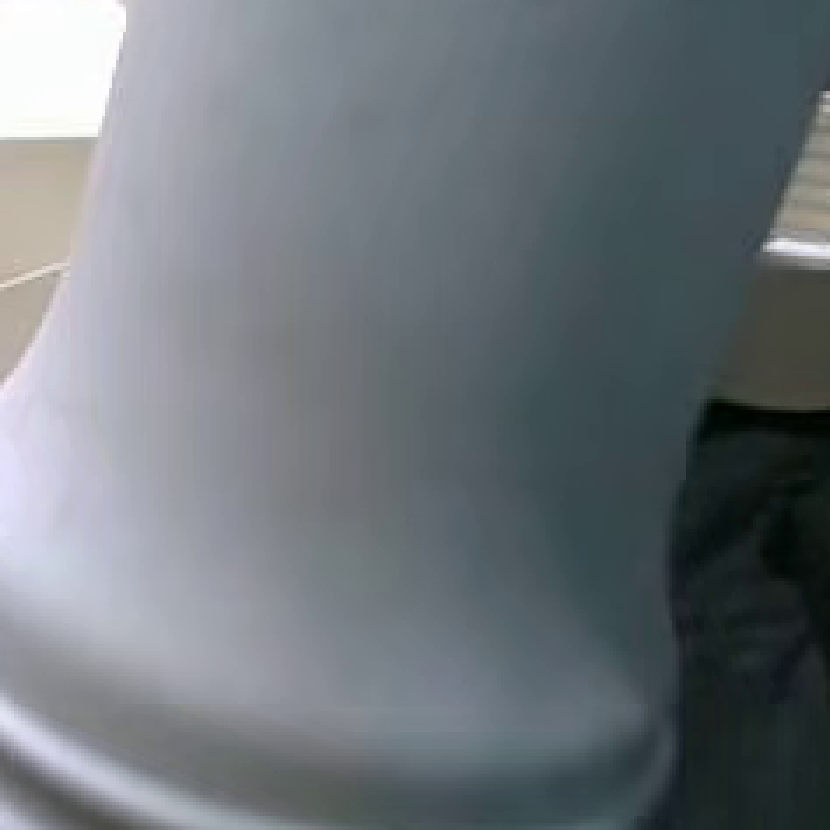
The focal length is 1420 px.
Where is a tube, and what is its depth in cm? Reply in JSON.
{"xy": [274, 719], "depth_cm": 6.4}
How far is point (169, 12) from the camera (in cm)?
6.5
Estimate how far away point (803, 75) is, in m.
0.06
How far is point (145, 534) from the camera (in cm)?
6.5
